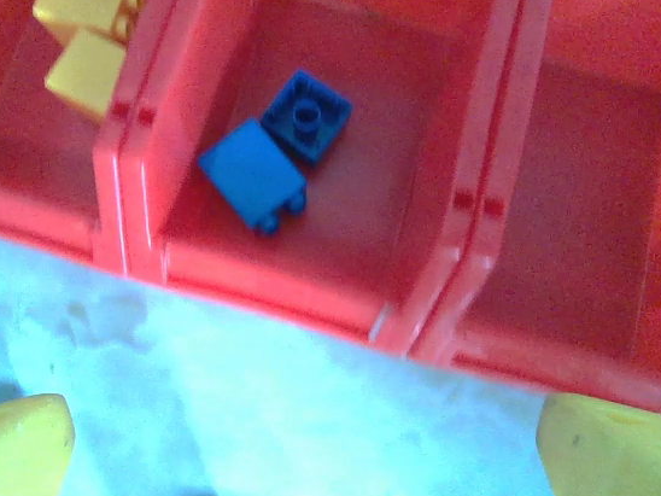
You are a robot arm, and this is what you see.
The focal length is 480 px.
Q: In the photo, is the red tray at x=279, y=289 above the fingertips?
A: Yes.
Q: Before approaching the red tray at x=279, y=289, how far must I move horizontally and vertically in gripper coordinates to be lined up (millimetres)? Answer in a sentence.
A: It's 10 mm to the left and 29 mm down.
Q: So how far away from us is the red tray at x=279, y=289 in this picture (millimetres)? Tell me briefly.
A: Maybe 191 mm.
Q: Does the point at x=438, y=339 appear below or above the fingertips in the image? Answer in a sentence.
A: The point at x=438, y=339 appears above the fingertips in the image.
